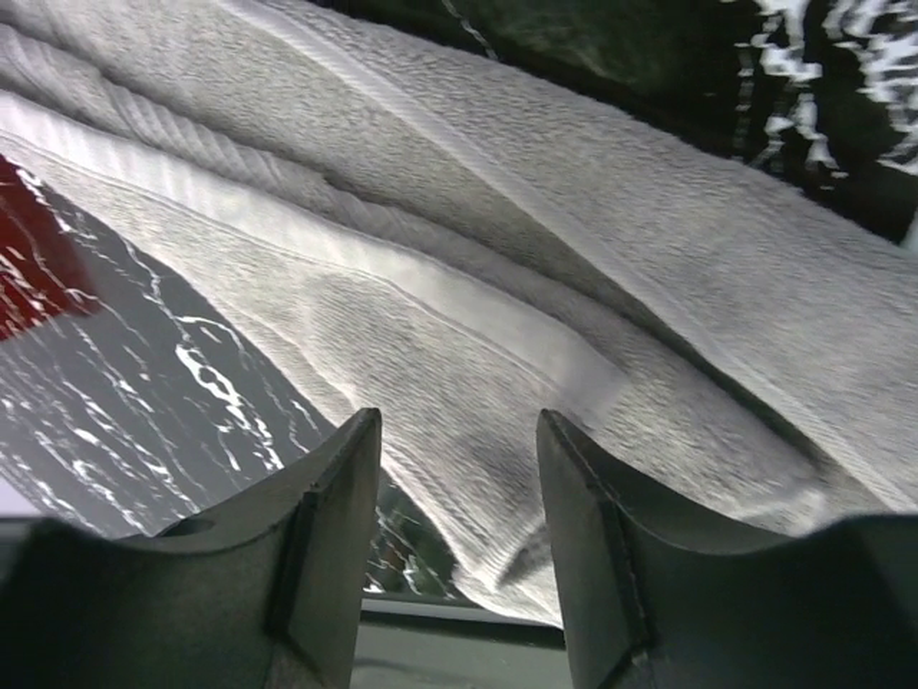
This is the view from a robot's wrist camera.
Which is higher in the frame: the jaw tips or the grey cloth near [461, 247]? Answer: the grey cloth near [461, 247]
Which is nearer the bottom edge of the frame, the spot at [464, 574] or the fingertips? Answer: the spot at [464, 574]
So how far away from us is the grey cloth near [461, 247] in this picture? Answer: approximately 6.5 in
